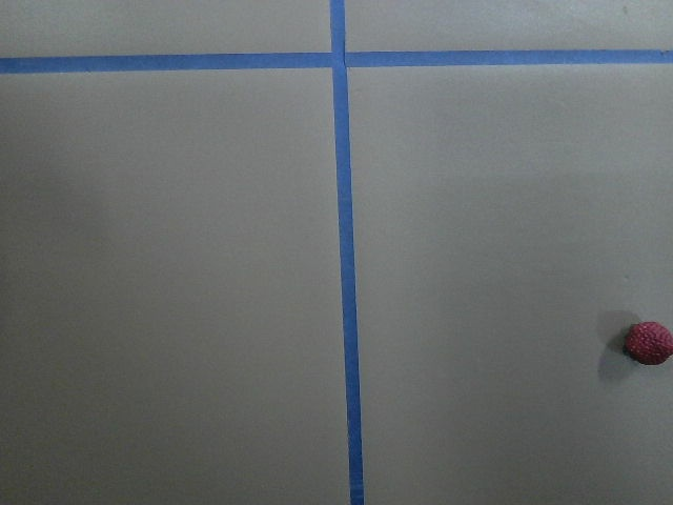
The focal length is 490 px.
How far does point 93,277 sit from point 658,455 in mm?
434

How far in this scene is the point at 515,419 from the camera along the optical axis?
35.9cm

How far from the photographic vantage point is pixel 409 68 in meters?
0.333

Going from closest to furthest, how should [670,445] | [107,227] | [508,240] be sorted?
[107,227], [508,240], [670,445]

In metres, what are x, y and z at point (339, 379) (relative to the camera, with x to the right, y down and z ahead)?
(0.001, 0.087, 0.345)

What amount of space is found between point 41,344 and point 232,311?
128mm

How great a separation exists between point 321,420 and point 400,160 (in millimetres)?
190

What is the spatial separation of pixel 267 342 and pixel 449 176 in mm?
171

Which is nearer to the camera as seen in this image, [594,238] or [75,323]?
[75,323]

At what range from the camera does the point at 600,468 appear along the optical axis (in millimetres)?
368

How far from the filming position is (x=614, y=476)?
37.0 cm

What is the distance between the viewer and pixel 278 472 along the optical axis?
0.347 m

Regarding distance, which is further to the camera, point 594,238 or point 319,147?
point 594,238

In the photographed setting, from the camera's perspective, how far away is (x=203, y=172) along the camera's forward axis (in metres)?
0.326

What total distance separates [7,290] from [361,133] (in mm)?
257

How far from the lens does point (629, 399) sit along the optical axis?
366mm

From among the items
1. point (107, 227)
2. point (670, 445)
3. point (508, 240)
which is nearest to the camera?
point (107, 227)

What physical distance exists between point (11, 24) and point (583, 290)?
1.398 ft

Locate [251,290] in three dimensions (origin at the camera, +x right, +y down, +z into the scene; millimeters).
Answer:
(-58, 24, 335)

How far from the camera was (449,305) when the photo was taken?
348 mm

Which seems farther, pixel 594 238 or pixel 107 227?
pixel 594 238

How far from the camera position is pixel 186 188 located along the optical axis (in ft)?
1.070

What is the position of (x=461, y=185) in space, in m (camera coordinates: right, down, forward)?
(0.087, -0.049, 0.342)
